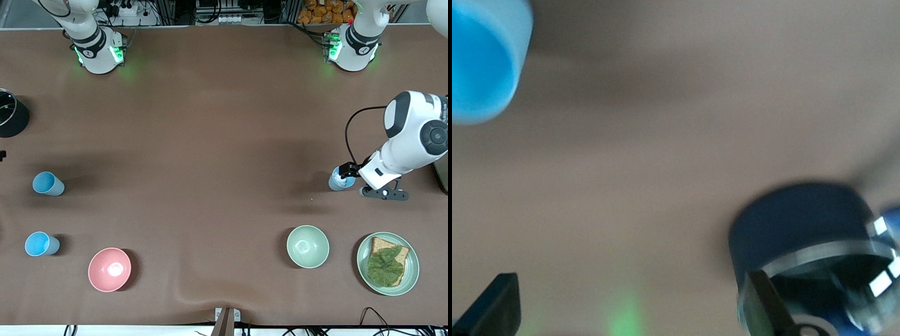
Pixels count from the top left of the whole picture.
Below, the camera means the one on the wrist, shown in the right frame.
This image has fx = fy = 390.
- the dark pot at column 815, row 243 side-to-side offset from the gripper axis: 15 centimeters right
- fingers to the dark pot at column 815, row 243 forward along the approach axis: 16 centimeters
